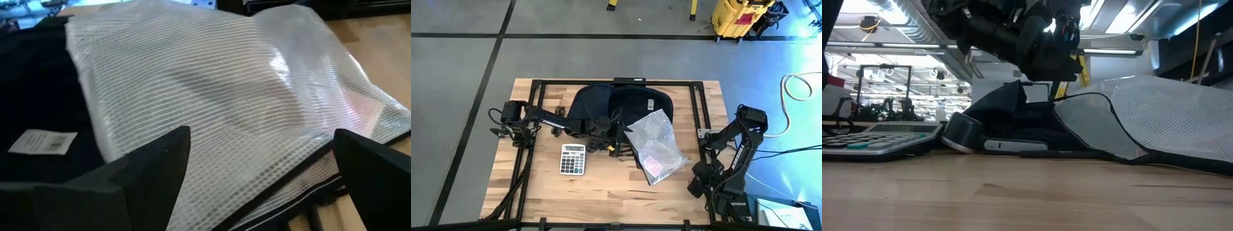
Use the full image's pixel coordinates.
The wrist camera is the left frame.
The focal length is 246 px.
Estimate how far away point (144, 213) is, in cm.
6.7
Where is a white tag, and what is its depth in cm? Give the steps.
Pixel: (42, 141)
Edges: (15, 142), (71, 143)
Apparent size = sqrt((71 - 15)^2 + (143 - 142)^2) = 56 px
Real size ≈ 6.6 cm
Depth = focal length * real size / apparent size = 246 * 6.6 / 56 = 29.0 cm
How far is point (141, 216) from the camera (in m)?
0.065
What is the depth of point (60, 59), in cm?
30.1
